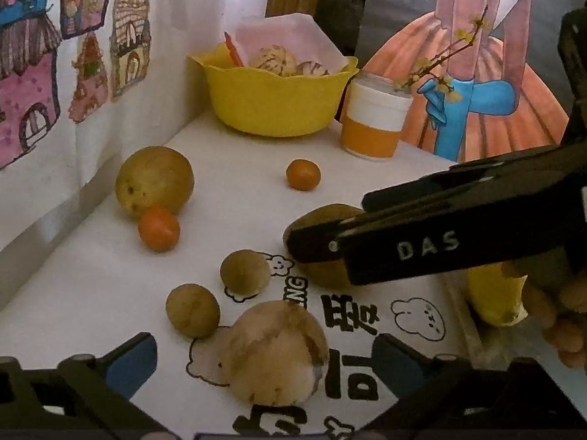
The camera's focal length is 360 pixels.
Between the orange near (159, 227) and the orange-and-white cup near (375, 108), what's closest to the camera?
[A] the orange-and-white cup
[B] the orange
B

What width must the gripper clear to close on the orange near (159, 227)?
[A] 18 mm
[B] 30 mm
B

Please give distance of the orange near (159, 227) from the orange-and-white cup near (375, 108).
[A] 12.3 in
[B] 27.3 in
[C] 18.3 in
A

